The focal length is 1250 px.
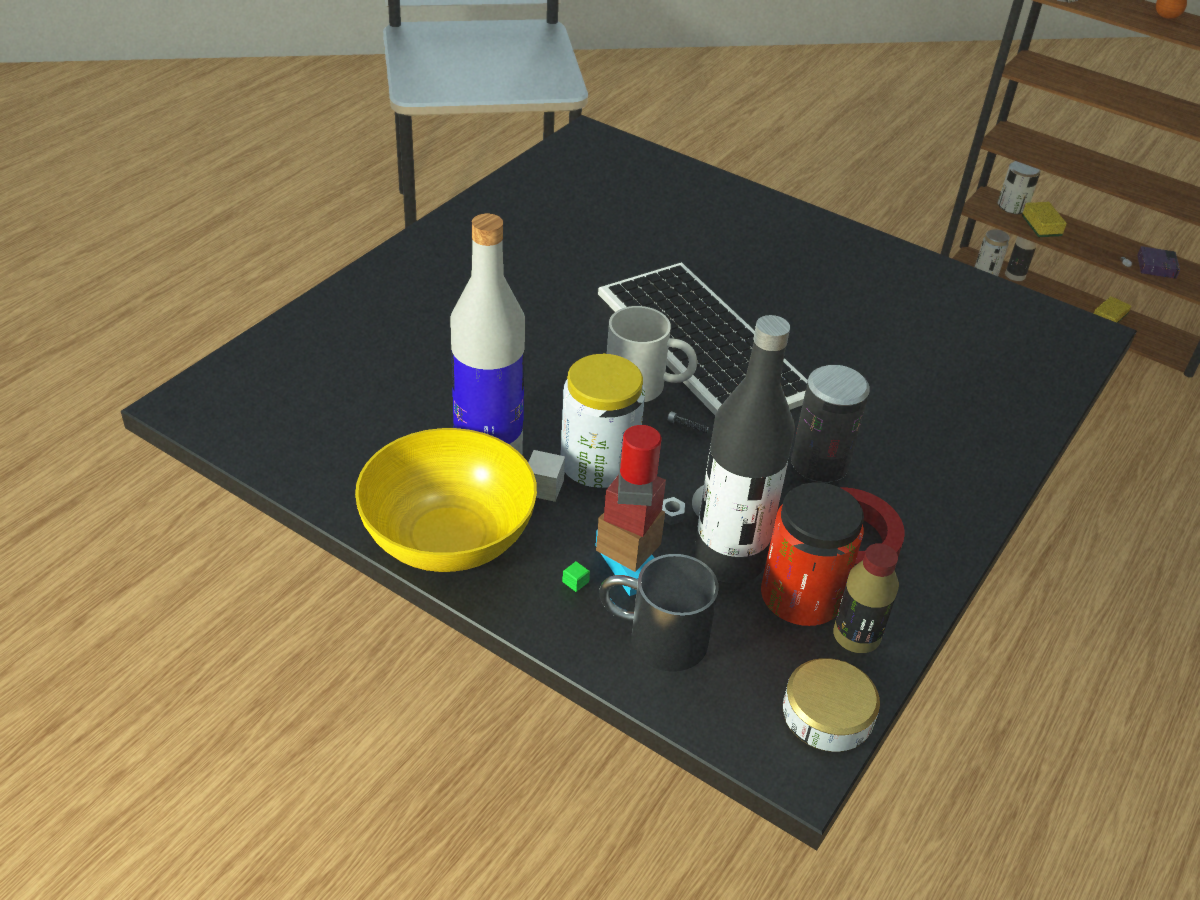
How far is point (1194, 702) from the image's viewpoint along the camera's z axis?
2.227 metres

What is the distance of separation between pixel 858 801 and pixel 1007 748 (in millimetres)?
295

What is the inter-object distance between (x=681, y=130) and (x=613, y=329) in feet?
7.730

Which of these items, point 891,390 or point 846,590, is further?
point 891,390

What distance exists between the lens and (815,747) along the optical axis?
1.135 m

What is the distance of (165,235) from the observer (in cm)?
310.6

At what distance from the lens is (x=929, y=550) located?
133.1cm

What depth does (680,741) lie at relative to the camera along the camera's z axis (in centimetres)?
113.7

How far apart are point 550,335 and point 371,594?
36.03 inches

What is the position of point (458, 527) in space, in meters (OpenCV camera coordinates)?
(-0.148, 0.081, 1.311)

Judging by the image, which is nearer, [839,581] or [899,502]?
[839,581]

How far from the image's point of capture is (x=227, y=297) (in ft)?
9.628

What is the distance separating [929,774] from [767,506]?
3.514ft

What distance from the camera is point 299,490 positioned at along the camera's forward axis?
52.86 inches

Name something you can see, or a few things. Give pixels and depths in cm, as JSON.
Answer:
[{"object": "mug", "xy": [672, 592], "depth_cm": 122.6}, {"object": "bottle", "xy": [488, 343], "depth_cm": 125.2}]

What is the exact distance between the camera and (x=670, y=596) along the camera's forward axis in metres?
1.231

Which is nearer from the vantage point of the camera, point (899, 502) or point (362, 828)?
point (899, 502)

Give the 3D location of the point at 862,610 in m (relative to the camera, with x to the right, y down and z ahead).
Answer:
(0.248, 0.152, 1.183)
